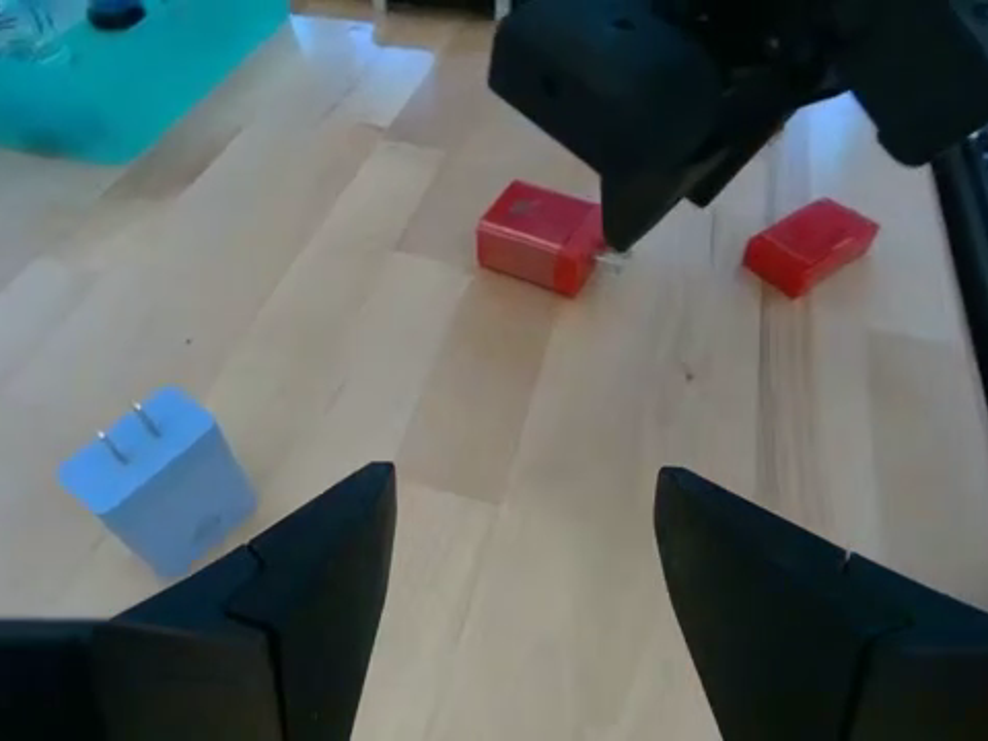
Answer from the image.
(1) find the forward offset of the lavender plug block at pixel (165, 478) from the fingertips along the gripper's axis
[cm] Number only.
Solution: 9.1
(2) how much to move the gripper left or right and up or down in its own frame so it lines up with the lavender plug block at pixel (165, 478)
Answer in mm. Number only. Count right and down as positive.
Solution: -105, 47
